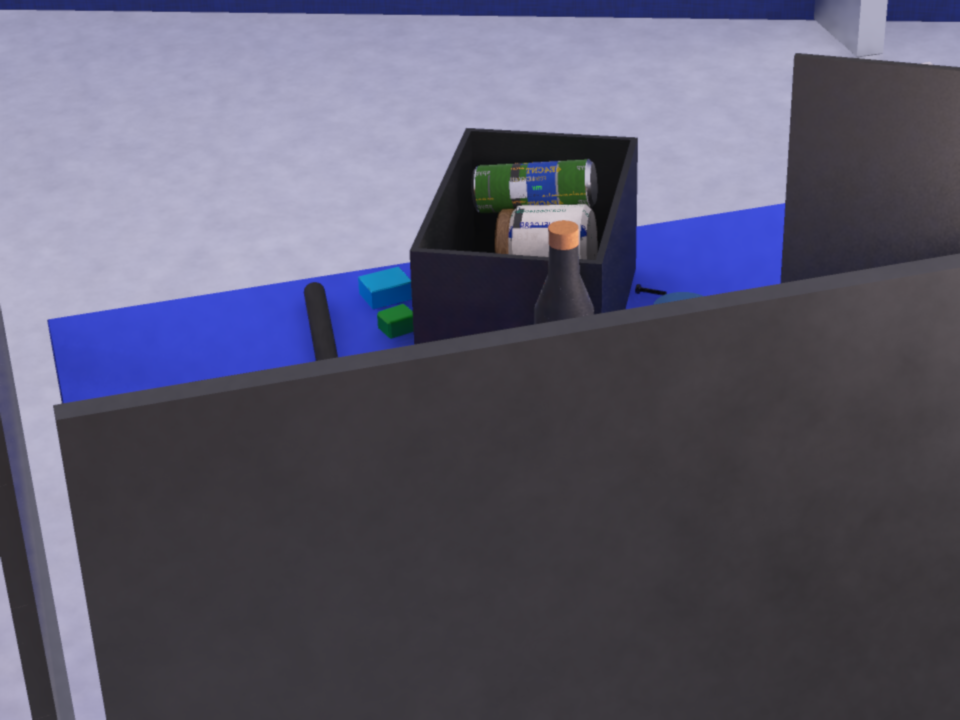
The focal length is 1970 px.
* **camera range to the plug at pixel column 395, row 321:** 2.20 meters.
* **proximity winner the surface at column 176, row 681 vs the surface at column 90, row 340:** The surface at column 176, row 681.
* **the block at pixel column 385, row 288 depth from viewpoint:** 2.26 meters.
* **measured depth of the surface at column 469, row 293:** 2.04 meters.
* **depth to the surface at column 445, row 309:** 2.06 meters.
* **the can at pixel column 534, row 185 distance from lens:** 2.17 meters.
